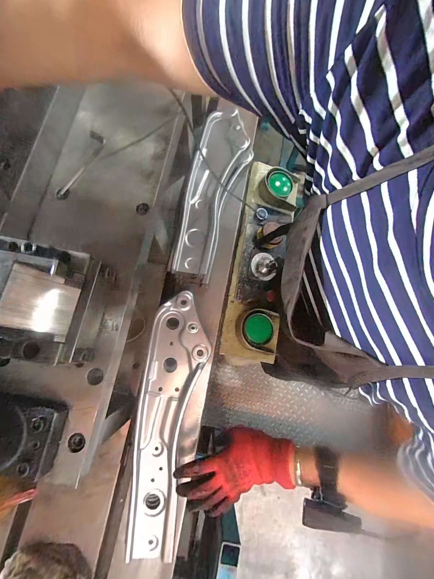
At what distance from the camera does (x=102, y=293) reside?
1.168 feet

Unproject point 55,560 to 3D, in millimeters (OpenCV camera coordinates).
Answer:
(-284, 476, 468)

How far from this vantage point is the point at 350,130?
0.651 feet

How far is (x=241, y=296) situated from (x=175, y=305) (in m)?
0.180

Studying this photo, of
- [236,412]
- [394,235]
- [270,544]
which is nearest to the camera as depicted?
[394,235]

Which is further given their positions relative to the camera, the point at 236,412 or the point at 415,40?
the point at 236,412

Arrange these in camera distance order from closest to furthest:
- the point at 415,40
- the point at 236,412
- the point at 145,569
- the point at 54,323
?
the point at 415,40
the point at 54,323
the point at 145,569
the point at 236,412

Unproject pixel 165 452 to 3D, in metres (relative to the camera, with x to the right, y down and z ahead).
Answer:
(-0.089, 0.285, 0.463)

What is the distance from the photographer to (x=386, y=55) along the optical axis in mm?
161

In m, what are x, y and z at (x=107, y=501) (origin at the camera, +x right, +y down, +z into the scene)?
(-0.207, 0.403, 0.504)

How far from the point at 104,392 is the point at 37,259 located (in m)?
0.183

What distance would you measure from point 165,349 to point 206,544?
1.823 feet

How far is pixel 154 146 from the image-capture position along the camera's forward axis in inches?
16.41

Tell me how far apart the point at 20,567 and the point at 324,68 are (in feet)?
2.616

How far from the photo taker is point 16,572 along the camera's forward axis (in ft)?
1.472

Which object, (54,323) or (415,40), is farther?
(54,323)

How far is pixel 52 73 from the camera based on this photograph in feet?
0.836

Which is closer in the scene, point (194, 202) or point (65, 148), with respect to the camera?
point (65, 148)

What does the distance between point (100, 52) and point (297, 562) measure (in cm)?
135.8

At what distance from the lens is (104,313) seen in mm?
353

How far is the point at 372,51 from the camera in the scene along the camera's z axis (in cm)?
16.2

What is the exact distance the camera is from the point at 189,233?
1.865ft

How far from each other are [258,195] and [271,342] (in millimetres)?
374
